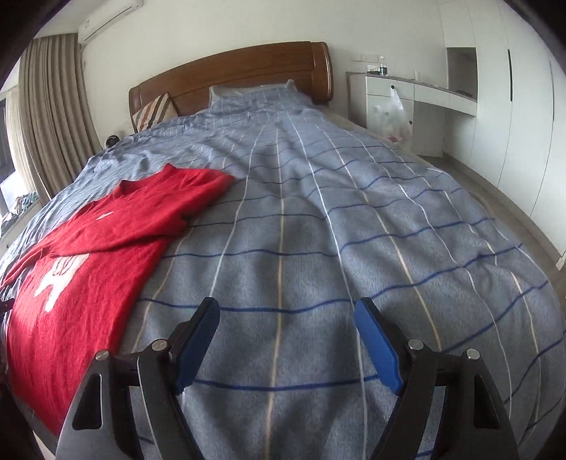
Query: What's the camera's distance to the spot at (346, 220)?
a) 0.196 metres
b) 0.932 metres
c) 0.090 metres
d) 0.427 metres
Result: a) 0.196 metres
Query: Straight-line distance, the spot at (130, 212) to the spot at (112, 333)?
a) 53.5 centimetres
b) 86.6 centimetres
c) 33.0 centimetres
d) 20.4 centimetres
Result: d) 20.4 centimetres
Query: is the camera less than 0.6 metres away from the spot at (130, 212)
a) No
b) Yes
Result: b) Yes
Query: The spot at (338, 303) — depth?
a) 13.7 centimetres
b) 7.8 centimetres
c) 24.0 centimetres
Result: a) 13.7 centimetres
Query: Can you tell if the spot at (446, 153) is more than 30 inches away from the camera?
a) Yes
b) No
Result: a) Yes
